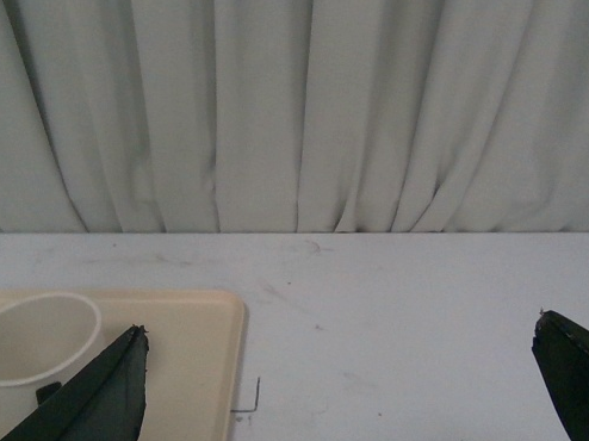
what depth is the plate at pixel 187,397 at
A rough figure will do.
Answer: Roughly 40 centimeters
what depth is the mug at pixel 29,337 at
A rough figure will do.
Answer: Roughly 39 centimeters
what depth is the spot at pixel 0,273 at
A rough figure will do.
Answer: Roughly 55 centimeters
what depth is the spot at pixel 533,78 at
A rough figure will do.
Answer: Roughly 50 centimeters
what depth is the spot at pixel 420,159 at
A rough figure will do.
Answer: Roughly 55 centimeters
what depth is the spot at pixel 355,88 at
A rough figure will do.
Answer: Roughly 49 centimeters
